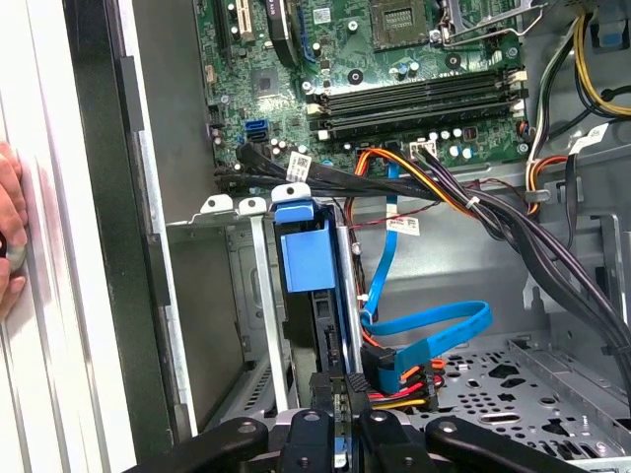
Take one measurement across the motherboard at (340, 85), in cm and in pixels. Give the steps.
Real size ≈ 24.2 cm
Opposite edges: (207, 85), (523, 85)
Apparent size = 523 - 207 = 316 px
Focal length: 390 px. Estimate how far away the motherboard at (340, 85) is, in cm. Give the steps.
Distance from the camera = focal length * real size / apparent size = 390 * 24.2 / 316 = 29.9 cm
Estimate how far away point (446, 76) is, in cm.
29.9
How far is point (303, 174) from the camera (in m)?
0.245
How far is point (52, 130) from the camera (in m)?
0.352
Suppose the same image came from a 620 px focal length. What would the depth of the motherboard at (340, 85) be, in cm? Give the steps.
Distance from the camera = focal length * real size / apparent size = 620 * 24.2 / 316 = 47.5 cm
